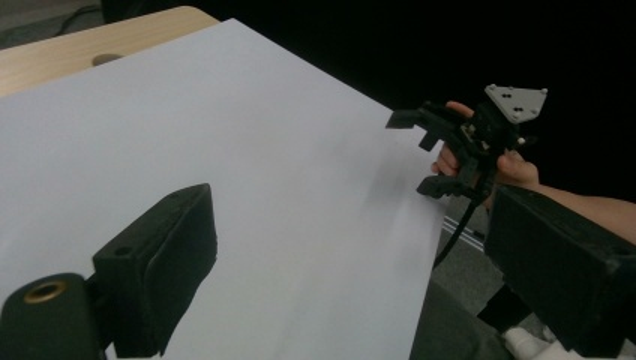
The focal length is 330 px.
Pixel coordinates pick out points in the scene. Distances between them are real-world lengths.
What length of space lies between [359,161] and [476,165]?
0.163m

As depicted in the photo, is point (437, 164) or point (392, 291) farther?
point (437, 164)

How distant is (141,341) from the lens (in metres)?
0.063

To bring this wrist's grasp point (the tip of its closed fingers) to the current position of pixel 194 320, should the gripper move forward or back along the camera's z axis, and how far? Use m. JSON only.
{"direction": "forward", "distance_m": 0.158}

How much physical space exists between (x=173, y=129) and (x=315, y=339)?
0.289 m

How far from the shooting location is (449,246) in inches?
23.25

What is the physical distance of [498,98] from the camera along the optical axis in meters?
0.343

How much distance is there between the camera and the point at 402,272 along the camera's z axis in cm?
37.4

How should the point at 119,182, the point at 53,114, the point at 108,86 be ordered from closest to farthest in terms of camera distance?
the point at 119,182, the point at 53,114, the point at 108,86

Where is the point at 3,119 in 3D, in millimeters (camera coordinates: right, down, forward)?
(-319, -62, 328)

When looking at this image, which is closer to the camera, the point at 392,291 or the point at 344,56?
the point at 392,291

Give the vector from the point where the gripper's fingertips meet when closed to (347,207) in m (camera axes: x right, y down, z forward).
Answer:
(0.026, 0.027, 0.294)

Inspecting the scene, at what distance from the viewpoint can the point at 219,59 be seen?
0.520 meters

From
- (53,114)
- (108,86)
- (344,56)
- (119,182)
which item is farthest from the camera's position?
(344,56)

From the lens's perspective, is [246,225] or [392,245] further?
[392,245]

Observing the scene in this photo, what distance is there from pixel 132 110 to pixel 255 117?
15.2 centimetres

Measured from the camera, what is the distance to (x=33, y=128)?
1.091 ft

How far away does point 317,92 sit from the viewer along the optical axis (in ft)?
1.799

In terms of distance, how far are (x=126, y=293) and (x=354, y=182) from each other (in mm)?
391

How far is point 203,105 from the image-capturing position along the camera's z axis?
0.439 meters

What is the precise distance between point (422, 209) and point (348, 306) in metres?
0.190

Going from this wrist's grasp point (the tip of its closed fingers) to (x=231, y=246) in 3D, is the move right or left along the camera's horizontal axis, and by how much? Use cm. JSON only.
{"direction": "left", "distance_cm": 9.6}

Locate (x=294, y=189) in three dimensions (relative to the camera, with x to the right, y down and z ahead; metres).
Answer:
(-0.029, 0.012, 0.399)

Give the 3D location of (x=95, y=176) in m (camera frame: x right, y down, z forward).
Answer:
(-0.223, -0.004, 0.323)

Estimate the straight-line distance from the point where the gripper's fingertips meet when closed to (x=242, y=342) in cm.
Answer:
21.8

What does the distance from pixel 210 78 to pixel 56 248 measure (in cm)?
30.2

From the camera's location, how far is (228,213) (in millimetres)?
347
